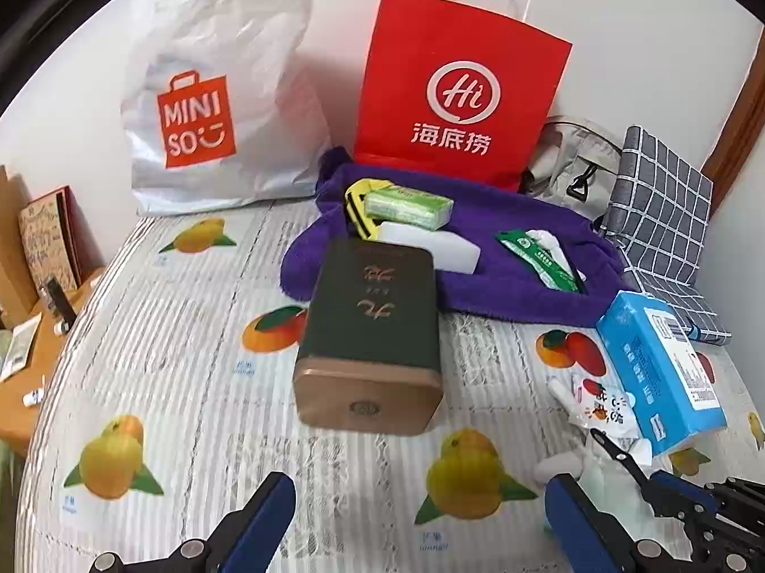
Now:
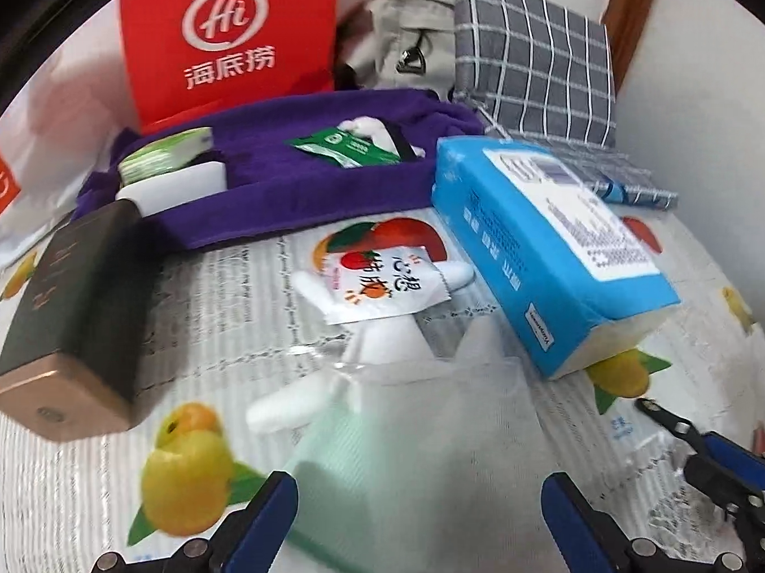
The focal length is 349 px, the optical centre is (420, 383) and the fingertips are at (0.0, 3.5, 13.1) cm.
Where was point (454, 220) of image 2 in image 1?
[613, 346]
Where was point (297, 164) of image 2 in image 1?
[503, 258]
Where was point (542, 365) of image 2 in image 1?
[652, 448]
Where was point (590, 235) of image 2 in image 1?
[692, 381]
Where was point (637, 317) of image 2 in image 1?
[705, 432]
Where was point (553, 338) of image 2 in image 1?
[665, 435]
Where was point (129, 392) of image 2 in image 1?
[435, 409]
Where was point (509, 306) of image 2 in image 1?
[641, 410]
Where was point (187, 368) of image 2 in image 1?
[462, 403]
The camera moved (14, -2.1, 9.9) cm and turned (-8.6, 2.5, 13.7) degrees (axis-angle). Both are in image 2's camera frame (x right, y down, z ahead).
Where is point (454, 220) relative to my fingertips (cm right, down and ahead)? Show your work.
In image 1: (613, 346)
Lens distortion: too large to triangulate
Depth ~ 20.8 cm
Right of the camera ~ 2.2 cm
Down from the camera ~ -10.6 cm
From the fingertips = (right, down, depth) - fingertips = (2.2, -10.6, 20.8) - (0.0, 3.5, 13.1) = (2.2, -14.1, 7.7) cm
Between the fingers? no
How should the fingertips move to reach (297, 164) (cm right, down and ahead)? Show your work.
In image 1: (503, 258)
Lens distortion: too large to triangulate
Depth ~ 23.5 cm
Right of the camera ~ -10.2 cm
Down from the camera ~ -18.2 cm
From the fingertips = (right, down, depth) - fingertips = (-10.2, -18.2, 23.5) - (0.0, 3.5, 13.1) = (-10.2, -21.7, 10.4) cm
Between the fingers? no
